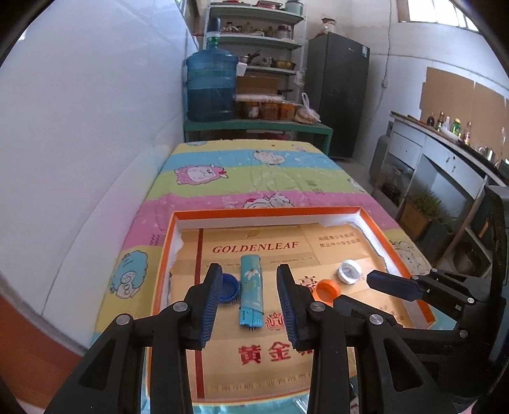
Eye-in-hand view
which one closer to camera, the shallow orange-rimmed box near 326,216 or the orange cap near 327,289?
The orange cap is closest.
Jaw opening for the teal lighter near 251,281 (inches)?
1 inch or so.
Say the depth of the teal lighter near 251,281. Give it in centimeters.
Maybe 20 centimeters.
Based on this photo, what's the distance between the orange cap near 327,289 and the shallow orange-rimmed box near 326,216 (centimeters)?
That's roughly 13 centimeters.
